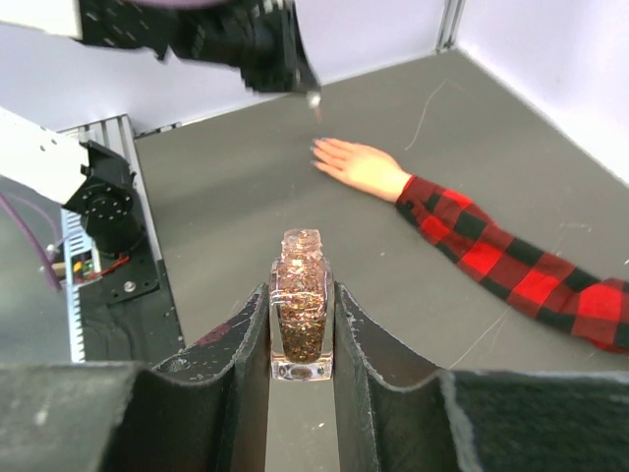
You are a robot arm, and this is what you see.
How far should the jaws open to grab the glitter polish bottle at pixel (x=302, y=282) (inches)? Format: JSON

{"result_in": 0.8}

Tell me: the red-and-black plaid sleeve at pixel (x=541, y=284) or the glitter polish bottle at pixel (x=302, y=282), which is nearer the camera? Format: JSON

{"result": "glitter polish bottle"}

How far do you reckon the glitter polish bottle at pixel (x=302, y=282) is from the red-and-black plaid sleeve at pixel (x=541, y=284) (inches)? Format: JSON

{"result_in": 17.7}

